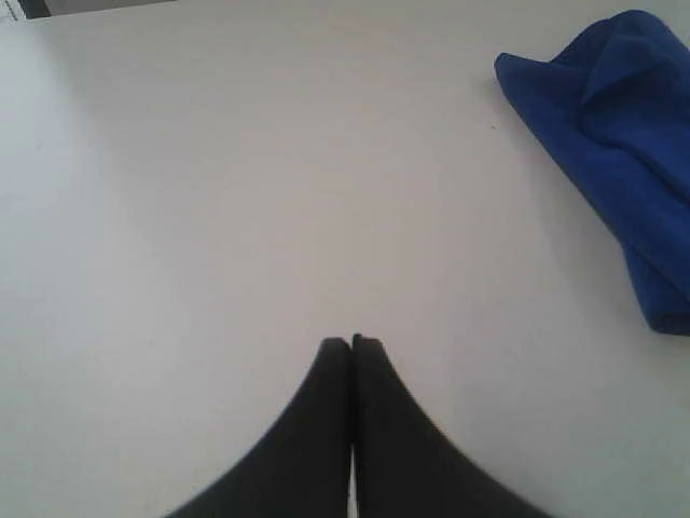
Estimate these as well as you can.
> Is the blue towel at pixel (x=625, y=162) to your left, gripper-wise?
No.
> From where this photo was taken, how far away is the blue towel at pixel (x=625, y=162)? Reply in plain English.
Close to 33.0 cm.
